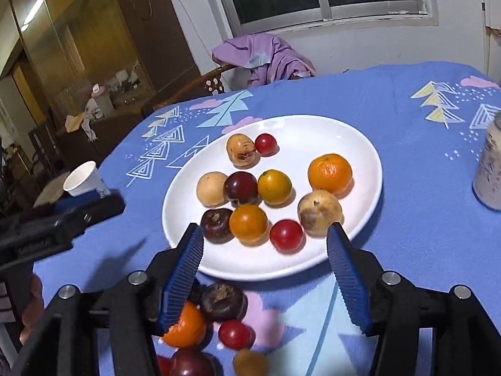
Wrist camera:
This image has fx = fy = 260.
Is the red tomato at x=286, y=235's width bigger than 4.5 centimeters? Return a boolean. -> False
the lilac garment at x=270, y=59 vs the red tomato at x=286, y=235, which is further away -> The lilac garment.
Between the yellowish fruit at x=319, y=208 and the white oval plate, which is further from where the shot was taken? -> The white oval plate.
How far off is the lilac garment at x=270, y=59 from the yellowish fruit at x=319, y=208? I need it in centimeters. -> 92.6 centimeters.
